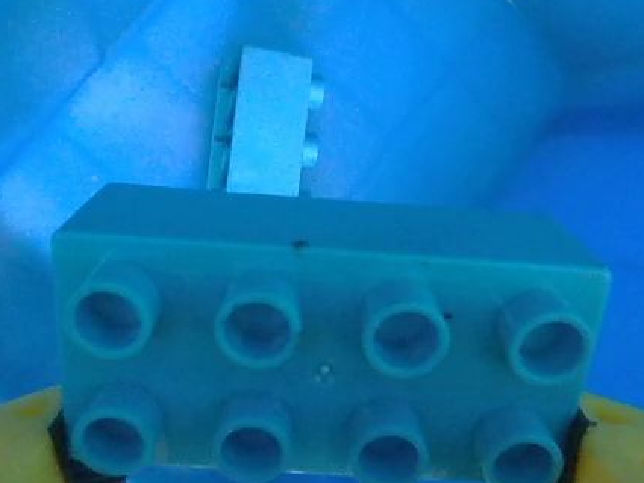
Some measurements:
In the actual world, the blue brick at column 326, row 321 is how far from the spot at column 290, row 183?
8.5 cm
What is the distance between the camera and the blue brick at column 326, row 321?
7.2 cm
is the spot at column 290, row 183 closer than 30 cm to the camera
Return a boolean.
true
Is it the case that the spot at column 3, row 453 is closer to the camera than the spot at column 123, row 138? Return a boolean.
true
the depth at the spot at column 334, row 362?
7.4 cm
